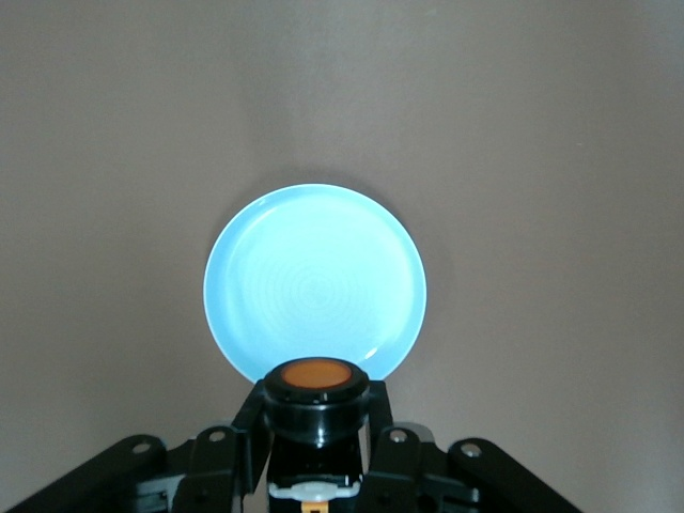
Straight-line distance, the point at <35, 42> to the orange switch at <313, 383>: 0.370 m.
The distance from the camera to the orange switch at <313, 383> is 0.134 m.
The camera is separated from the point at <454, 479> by 0.105 m.
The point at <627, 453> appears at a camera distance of 0.396 m.
